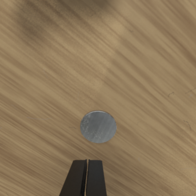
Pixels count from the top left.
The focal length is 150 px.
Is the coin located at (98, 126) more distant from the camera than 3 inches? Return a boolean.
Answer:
true
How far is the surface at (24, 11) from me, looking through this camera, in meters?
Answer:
0.08 meters
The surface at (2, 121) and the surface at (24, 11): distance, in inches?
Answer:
3 inches
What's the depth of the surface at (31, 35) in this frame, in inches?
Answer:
3 inches
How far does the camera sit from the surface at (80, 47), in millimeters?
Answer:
83 millimeters
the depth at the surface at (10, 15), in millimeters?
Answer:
79 millimeters
